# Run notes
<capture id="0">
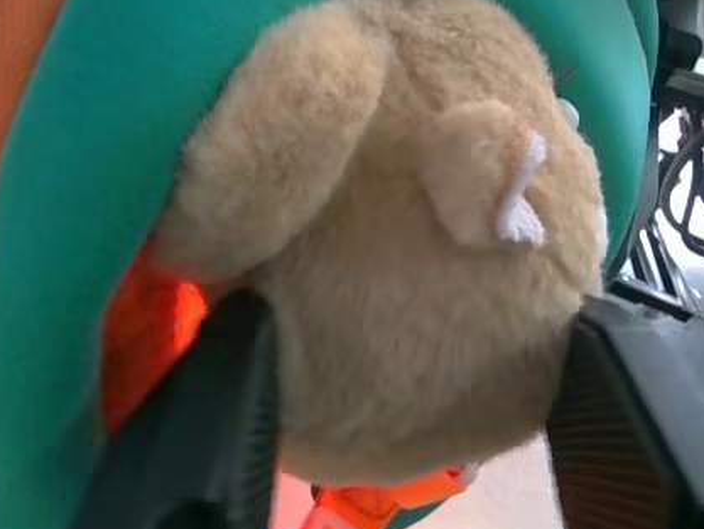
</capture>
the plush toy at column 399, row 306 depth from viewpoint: 8.6 cm.
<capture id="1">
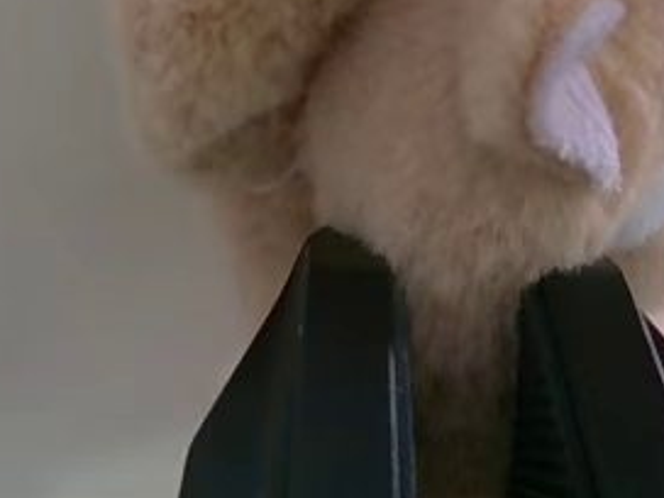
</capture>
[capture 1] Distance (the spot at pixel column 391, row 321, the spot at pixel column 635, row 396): 1.8 cm.
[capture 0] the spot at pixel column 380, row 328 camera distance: 8.7 cm.
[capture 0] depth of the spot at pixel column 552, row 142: 9.1 cm.
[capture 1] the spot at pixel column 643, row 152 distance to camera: 7.9 cm.
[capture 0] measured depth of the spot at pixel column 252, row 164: 7.3 cm.
